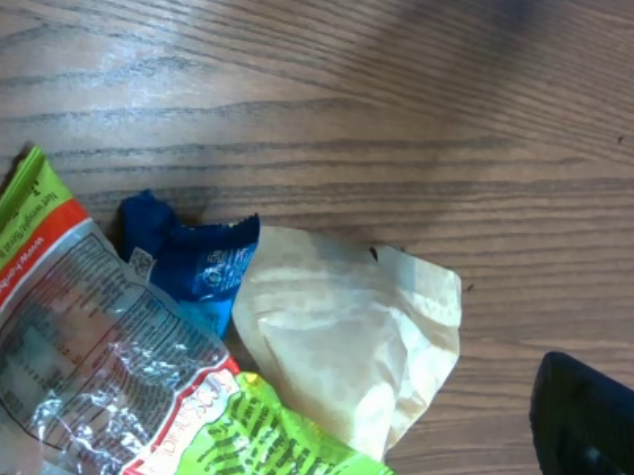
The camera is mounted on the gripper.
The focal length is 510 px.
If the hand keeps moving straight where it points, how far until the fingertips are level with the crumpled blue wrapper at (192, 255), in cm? 8.4
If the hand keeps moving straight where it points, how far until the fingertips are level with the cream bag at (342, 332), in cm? 9.0
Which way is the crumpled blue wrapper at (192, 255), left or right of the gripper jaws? left
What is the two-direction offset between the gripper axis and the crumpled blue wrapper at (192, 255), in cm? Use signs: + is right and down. (-2.2, 2.6)
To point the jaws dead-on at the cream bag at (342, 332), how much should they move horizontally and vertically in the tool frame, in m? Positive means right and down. (0.035, 0.066)
